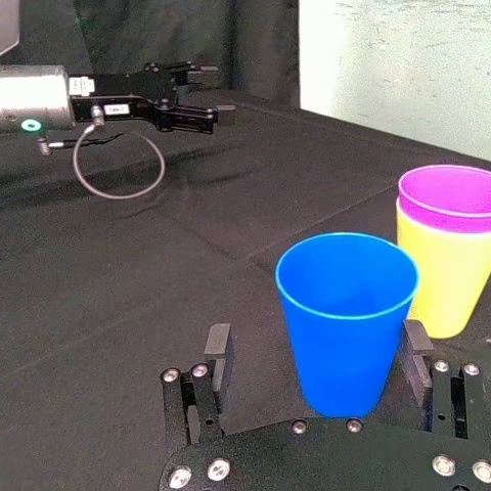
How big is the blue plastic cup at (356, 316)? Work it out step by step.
Real span ≈ 8.9 cm
Edges: (337, 234), (376, 403)
Apparent span = sqrt((376 - 337)^2 + (403 - 234)^2) = 173 px
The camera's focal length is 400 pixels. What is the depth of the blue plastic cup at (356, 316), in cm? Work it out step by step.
Depth = focal length * real span / apparent span = 400 * 8.9 / 173 = 20.6 cm
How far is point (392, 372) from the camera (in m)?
0.232
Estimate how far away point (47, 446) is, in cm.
20.1
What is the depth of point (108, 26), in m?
0.726
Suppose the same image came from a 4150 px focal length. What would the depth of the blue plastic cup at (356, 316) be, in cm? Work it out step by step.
Depth = focal length * real span / apparent span = 4150 * 8.9 / 173 = 213.5 cm
